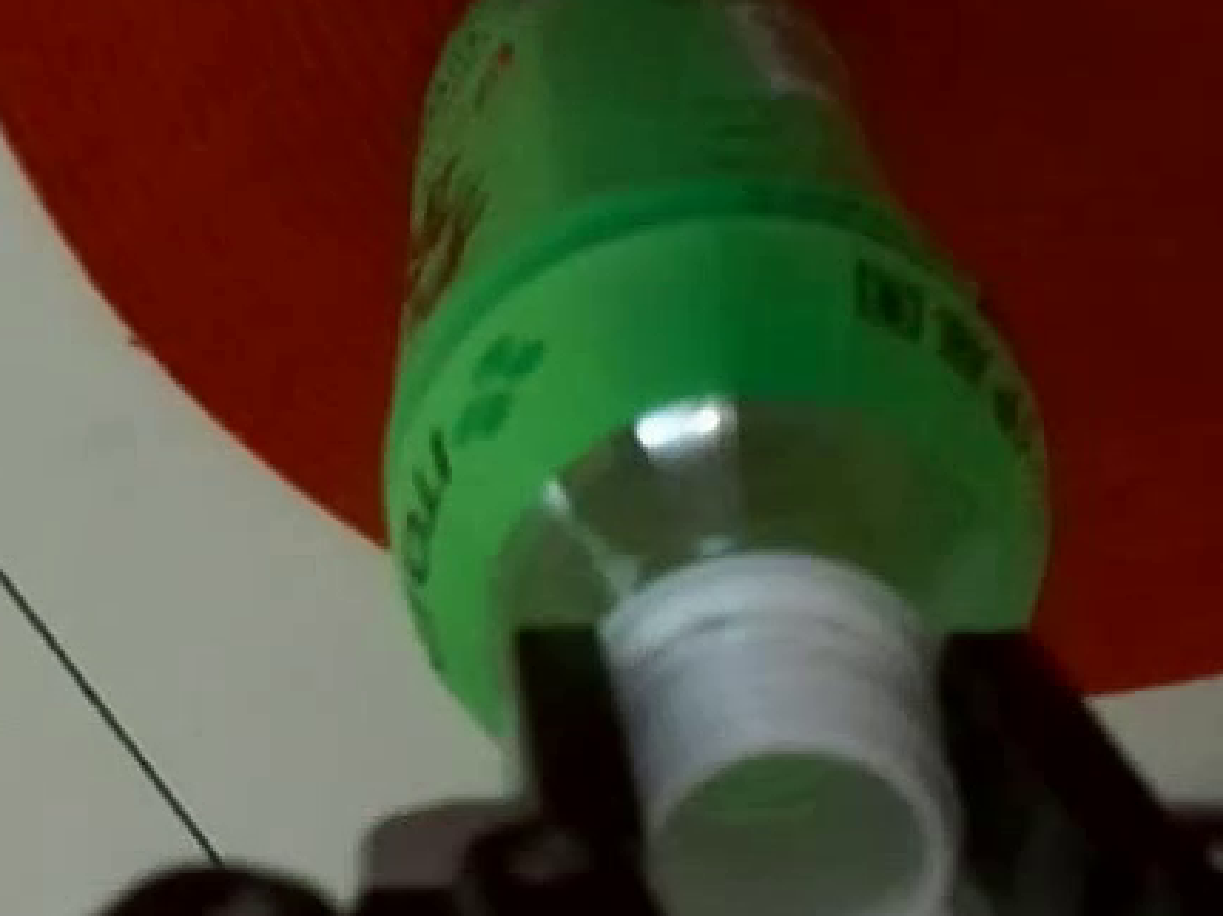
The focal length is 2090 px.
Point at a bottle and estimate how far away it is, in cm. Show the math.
Pixel: (715, 422)
Edges: (418, 634), (975, 308)
Apparent size = √((975 − 418)² + (634 − 308)²) = 645 px
Real size ≈ 6.0 cm
Depth = focal length × real size ÷ apparent size = 2090 × 6.0 ÷ 645 = 19.4 cm
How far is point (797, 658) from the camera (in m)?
0.162
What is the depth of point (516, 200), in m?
0.215
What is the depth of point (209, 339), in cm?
37.1
